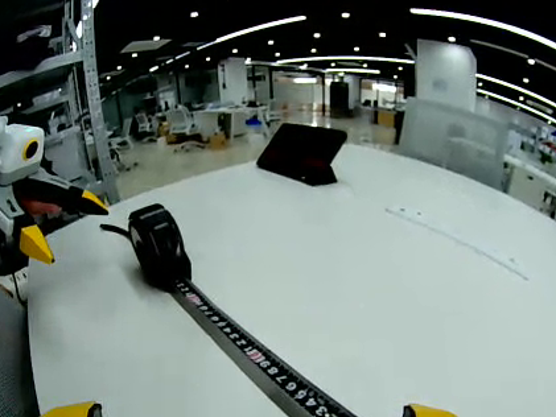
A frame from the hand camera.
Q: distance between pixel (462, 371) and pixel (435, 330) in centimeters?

5.2

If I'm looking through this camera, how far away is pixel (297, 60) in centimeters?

584.2

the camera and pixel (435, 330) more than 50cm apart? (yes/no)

No.

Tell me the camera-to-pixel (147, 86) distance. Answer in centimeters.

535.3

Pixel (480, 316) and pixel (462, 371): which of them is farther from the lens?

pixel (480, 316)

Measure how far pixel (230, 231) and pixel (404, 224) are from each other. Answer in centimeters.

26.9

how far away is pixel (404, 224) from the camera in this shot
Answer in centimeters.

41.2

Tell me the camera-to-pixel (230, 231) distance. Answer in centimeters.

38.7

